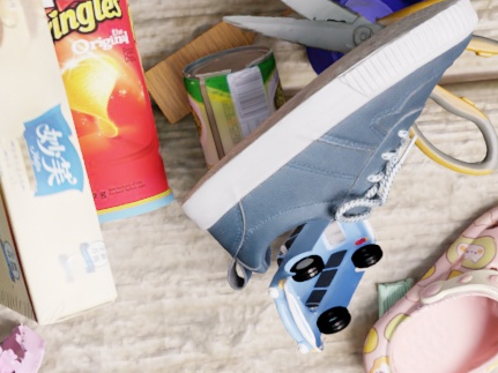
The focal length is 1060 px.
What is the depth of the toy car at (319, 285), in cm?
75.0
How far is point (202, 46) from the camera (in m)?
0.78
